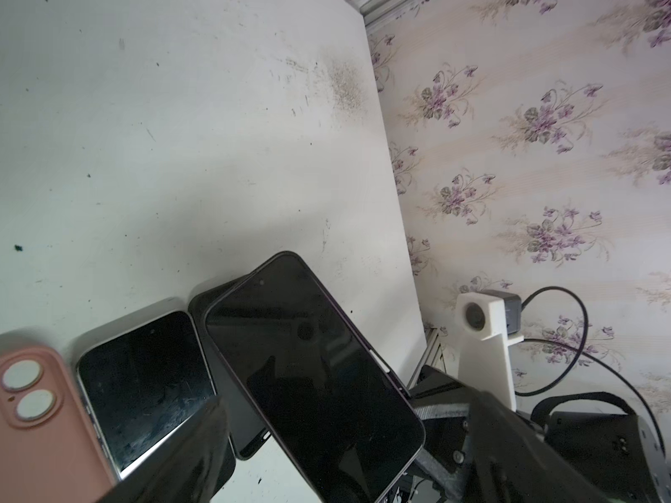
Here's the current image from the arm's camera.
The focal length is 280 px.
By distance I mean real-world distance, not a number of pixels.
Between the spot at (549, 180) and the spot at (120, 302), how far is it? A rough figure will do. 696 millimeters
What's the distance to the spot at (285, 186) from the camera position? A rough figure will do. 348 millimeters
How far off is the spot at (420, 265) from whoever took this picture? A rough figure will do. 745 millimeters
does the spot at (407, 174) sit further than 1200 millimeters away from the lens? no
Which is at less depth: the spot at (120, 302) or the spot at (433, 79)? the spot at (120, 302)
